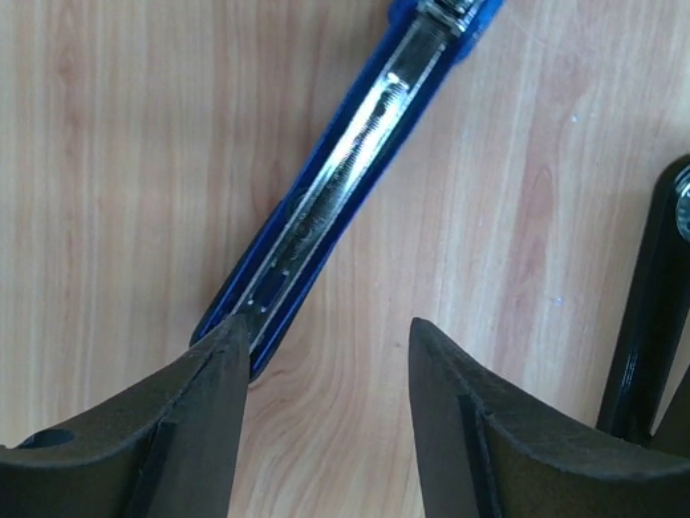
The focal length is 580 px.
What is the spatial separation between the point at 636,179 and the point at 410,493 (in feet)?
0.50

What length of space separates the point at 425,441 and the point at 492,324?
4.40 inches

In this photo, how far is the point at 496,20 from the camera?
20.5 cm

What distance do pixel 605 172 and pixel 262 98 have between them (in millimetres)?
130

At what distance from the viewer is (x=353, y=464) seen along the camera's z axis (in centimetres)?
23.4

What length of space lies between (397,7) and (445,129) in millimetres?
47

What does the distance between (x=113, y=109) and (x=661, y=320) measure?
21.8 cm

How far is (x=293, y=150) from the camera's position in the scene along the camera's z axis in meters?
0.21

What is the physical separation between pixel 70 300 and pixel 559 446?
0.642 feet

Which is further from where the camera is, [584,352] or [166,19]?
[584,352]

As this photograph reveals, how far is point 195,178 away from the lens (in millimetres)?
210

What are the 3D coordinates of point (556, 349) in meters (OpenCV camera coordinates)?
(0.084, 0.036, 0.229)

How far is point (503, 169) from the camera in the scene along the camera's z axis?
0.705 feet

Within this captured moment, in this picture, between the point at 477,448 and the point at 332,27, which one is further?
the point at 332,27

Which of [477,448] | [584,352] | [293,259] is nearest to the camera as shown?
[477,448]

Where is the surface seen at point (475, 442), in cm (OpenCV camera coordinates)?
(1.9, 2.7, 8.3)

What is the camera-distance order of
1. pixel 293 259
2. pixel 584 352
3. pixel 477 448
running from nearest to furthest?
pixel 477 448, pixel 293 259, pixel 584 352

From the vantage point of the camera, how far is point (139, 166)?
20.9 cm

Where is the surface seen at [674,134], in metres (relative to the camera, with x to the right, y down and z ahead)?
(0.123, -0.046, 0.215)

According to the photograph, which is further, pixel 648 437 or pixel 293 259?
pixel 648 437

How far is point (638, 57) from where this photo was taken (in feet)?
0.69

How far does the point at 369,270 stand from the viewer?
0.22m

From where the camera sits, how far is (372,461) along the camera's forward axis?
23.4 cm
